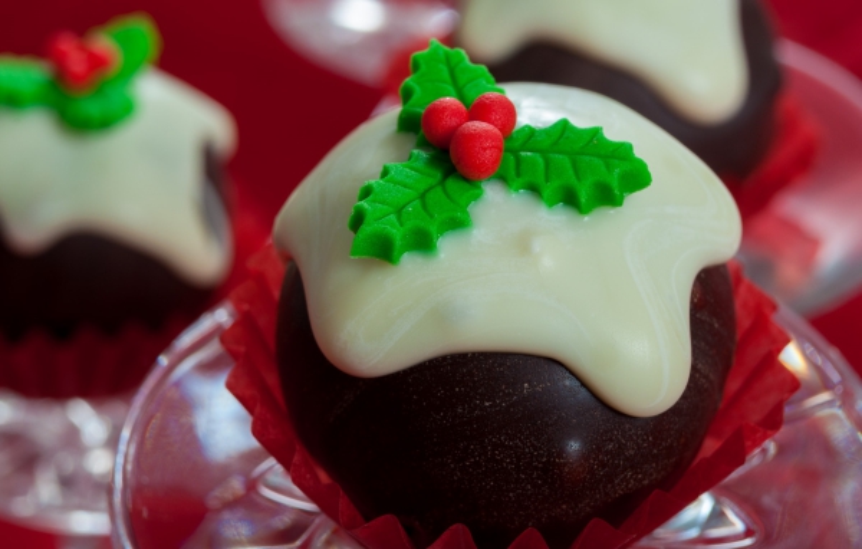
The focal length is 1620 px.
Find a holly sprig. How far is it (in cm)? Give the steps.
Pixel: (448, 187)
Endpoints: (359, 190), (629, 144)
Size in the image = sqrt((629 - 359)^2 + (190 - 144)^2) = 274 px
Physical size ≈ 2.7 cm
Depth = focal length * physical size / size in the image = 1620 * 2.7 / 274 = 16.0 cm
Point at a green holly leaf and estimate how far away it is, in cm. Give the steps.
Pixel: (572, 165)
Endpoints: (503, 155), (651, 178)
Size in the image = sqrt((651 - 503)^2 + (178 - 155)^2) = 150 px
Physical size ≈ 1.5 cm
Depth = focal length * physical size / size in the image = 1620 * 1.5 / 150 = 16.2 cm
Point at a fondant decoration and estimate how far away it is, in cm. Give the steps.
Pixel: (520, 260)
Endpoints: (279, 247), (723, 260)
Size in the image = sqrt((723 - 279)^2 + (260 - 247)^2) = 444 px
Physical size ≈ 4.3 cm
Depth = focal length * physical size / size in the image = 1620 * 4.3 / 444 = 15.7 cm
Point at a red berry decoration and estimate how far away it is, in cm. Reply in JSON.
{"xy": [81, 61], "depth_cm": 23.3}
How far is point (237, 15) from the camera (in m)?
0.330
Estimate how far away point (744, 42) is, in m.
0.226
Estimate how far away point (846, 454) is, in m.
0.180
